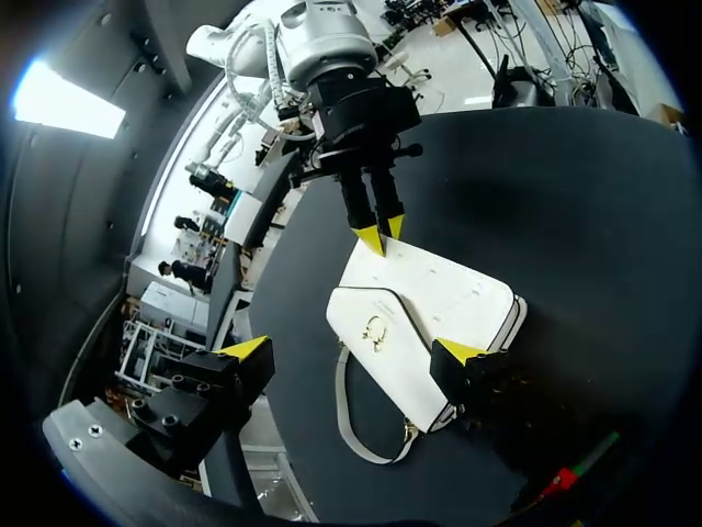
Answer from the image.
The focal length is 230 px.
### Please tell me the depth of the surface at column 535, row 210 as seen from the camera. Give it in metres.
0.177 metres

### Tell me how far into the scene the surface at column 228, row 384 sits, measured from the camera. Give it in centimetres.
6.8 centimetres

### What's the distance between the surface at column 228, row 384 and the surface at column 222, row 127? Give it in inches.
64.1 inches

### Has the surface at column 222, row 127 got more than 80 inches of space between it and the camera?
no

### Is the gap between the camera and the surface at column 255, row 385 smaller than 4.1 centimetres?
no

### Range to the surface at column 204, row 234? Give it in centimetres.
483.5 centimetres

